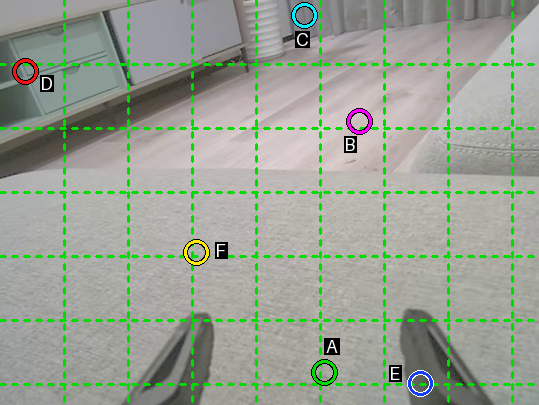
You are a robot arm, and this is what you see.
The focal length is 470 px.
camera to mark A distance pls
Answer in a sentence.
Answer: The depth is 13 centimeters.
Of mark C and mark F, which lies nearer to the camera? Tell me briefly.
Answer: Mark F, I think.
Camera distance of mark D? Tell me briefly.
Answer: 197 centimeters, roughly.
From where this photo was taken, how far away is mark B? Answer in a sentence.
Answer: The camera is 168 centimeters from mark B.
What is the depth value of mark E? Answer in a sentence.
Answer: Its depth is about 8 centimeters.
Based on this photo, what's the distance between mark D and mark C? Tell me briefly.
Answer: Roughly 244 centimeters.
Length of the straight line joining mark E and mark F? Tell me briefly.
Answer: Somewhere around 15 centimeters.
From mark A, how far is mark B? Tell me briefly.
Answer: Roughly 162 centimeters in a straight line.
